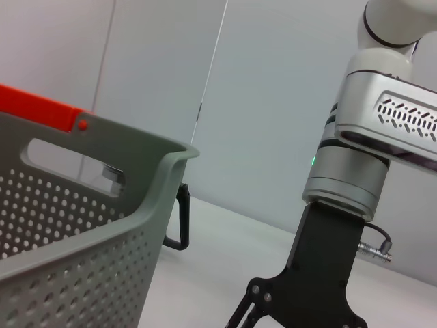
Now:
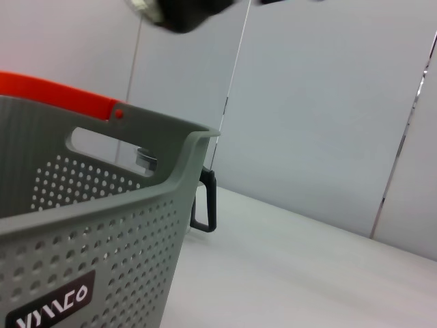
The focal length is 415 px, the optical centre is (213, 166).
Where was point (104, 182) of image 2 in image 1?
[64, 201]
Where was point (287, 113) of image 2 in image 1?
[263, 122]
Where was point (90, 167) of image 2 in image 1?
[48, 184]
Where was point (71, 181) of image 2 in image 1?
[26, 199]
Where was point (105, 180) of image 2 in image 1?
[65, 199]
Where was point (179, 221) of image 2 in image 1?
[150, 253]
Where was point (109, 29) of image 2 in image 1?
[75, 28]
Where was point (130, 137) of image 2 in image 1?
[96, 151]
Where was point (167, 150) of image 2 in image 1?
[138, 168]
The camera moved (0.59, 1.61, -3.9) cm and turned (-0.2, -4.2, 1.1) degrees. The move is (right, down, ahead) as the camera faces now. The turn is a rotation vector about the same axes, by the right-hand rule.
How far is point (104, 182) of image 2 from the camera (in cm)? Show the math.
Same point in image 1: (64, 201)
Lens distortion: small
With the camera's turn undone = (64, 201) rotated by (0.2, 4.2, -1.1) degrees = (98, 201)
Shift in y = 201 - 182 = 19 px
Pixels from centre = 201 - 166 = 35 px
Depth = (focal length * move down - pixels from centre * move ahead) / shift = (415 * 1.61 - 35 * (-3.9)) / 19 = (668.15 - (-136.5)) / 19 = 804.65 / 19 = 42.4 cm
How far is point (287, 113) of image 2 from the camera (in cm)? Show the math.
Same point in image 1: (263, 122)
Lens distortion: small
With the camera's turn undone = (263, 122) rotated by (0.2, 4.2, -1.1) degrees = (293, 119)
Shift in x = 293 - 287 = 6 px, too small to triangulate
Estimated depth: about 91.6 cm
